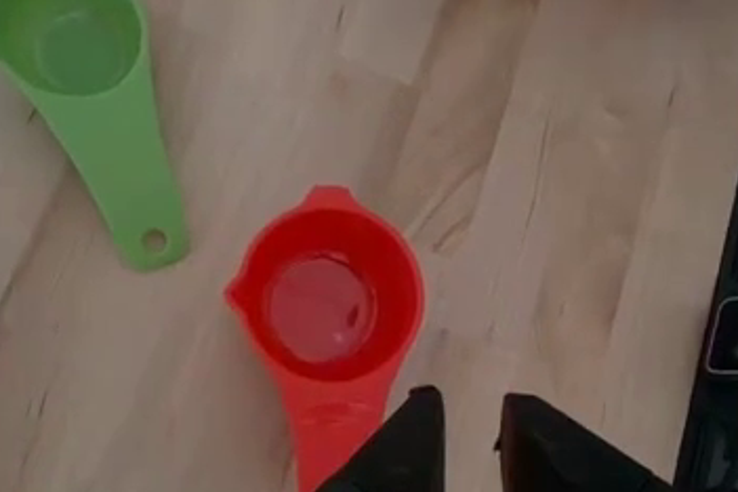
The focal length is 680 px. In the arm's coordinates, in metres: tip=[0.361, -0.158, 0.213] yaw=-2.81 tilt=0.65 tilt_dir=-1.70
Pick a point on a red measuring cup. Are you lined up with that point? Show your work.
Red measuring cup: pixel (324, 293)
Going straight down, the gripper lands at: (308, 452)
Gap right in the picture ≈ 0.010 m
Gap up in the picture ≈ 0.073 m
Picture right, in the arm's axes = (cos(yaw), sin(yaw)) = (cos(-2.81), sin(-2.81)) = (-0.946, -0.326)
Picture up, in the arm's axes = (-sin(yaw), cos(yaw)) = (0.326, -0.946)
Move = gap right * picture right + gap up * picture up = 0.010 * (-0.946, -0.326) + 0.073 * (0.326, -0.946) = (0.014, -0.072) m
Target = tip + move = (0.361, -0.158) + (0.014, -0.072) = (0.375, -0.230) m
Length of the move = sqrt(0.014^2 + (-0.072)^2) = 0.073 m
Lined up (within 0.02 m)? 0.073 >= 0.02, so no
